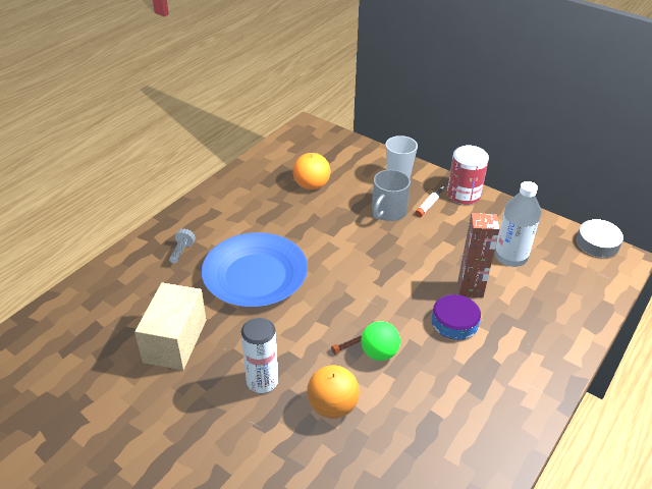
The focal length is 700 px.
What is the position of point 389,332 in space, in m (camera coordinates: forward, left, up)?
(1.171, -0.106, -0.147)

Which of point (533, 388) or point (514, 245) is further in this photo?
point (514, 245)

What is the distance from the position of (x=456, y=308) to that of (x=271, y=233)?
402 millimetres

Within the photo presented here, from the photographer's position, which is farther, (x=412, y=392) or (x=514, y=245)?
(x=514, y=245)

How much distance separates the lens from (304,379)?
3.858 feet

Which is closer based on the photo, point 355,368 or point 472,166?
point 355,368

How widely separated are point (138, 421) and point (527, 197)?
78.3cm

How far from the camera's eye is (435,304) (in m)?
1.261

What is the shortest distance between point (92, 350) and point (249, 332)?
0.323 meters

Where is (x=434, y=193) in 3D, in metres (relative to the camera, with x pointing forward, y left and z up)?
(1.524, -0.236, 0.112)

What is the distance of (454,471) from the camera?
1055 millimetres

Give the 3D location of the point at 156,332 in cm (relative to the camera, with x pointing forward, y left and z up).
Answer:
(114.0, 27.6, -14.3)

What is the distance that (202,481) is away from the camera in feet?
3.405

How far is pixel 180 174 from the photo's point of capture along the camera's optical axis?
287.7 centimetres

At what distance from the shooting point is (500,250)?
54.16 inches

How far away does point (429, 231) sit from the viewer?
1.456 meters

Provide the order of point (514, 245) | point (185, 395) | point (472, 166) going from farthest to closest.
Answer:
point (472, 166)
point (514, 245)
point (185, 395)

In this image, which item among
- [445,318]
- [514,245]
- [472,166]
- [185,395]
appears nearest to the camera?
[185,395]

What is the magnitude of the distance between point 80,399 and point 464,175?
2.819 feet

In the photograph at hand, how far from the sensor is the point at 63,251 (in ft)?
8.307

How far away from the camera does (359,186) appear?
1.565m

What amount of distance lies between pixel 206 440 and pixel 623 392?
1.490 meters

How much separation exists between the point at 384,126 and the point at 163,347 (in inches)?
42.62
